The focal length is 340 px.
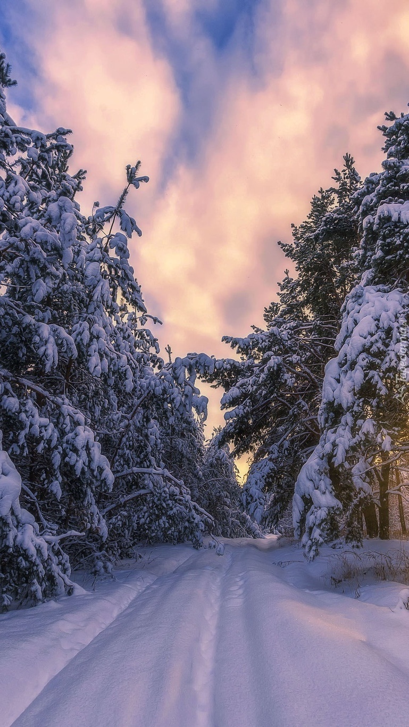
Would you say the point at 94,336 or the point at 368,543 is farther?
the point at 368,543

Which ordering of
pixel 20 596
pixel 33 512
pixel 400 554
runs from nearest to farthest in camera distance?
pixel 20 596 → pixel 33 512 → pixel 400 554

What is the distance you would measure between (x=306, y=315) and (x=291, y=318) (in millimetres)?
1302

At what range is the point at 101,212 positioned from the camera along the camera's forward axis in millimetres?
6191

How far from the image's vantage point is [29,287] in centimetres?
583

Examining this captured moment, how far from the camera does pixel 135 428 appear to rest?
9266mm

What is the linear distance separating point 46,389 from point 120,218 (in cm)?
337

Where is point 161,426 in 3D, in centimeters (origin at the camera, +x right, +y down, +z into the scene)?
(-153, 222, 1210)

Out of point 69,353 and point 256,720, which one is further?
point 69,353

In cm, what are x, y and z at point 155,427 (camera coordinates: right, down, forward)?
(-148, 192, 1020)

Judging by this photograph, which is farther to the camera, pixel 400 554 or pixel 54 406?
pixel 400 554

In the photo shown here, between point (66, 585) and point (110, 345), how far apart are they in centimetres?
396

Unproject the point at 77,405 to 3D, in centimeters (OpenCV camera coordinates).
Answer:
(-295, 97, 795)

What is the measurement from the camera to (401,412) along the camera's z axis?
603cm

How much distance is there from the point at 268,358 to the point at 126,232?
4.93m

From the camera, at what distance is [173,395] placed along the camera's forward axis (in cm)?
670

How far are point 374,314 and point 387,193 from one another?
11.0 feet

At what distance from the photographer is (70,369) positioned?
21.2ft

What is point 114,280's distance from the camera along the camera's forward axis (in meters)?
6.77

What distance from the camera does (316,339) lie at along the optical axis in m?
10.8

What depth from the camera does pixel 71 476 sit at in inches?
218

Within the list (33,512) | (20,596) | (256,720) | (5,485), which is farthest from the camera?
(33,512)

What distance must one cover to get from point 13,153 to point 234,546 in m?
13.7
